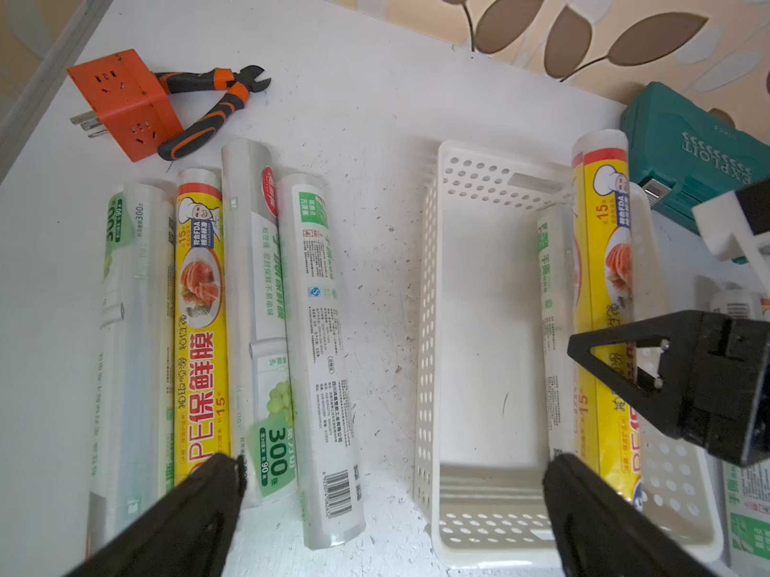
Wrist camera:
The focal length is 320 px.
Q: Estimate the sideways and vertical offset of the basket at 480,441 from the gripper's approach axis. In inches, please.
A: It's 3.4 in right and 7.5 in down.
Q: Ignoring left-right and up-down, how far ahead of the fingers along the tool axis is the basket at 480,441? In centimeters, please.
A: It's 16.2 cm.
